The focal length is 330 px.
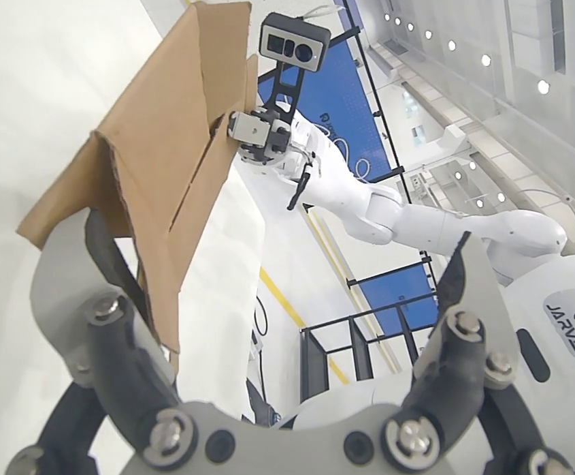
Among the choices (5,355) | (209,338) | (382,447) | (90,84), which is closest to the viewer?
(382,447)

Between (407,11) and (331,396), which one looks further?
(407,11)

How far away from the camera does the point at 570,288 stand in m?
0.399

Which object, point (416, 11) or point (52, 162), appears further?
point (416, 11)

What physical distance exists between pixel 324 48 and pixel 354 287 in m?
4.223

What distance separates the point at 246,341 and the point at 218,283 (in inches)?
4.63

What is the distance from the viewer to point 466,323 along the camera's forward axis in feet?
0.270

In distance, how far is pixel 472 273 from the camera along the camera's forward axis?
0.324 ft

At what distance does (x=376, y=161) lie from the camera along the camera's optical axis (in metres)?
3.291

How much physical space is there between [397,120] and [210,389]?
19.580ft

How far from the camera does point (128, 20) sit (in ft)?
1.664

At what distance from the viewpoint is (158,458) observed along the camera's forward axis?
2.22 inches

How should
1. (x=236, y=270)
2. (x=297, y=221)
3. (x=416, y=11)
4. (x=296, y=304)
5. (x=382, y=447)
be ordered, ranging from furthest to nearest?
(x=416, y=11)
(x=297, y=221)
(x=296, y=304)
(x=236, y=270)
(x=382, y=447)

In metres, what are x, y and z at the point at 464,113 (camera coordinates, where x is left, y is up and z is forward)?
(-3.119, 2.175, 5.481)

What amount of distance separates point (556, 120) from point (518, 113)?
591 millimetres

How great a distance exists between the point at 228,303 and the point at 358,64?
287.8cm

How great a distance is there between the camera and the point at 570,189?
4.231 metres

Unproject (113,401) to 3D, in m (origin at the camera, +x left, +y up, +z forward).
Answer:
(0.036, -0.034, 0.068)

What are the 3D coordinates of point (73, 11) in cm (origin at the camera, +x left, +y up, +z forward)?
(27.8, 29.1, 39.1)

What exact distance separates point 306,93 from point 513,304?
2896 mm

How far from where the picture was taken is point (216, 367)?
47.0cm

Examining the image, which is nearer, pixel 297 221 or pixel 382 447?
pixel 382 447

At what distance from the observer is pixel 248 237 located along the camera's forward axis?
0.732 metres
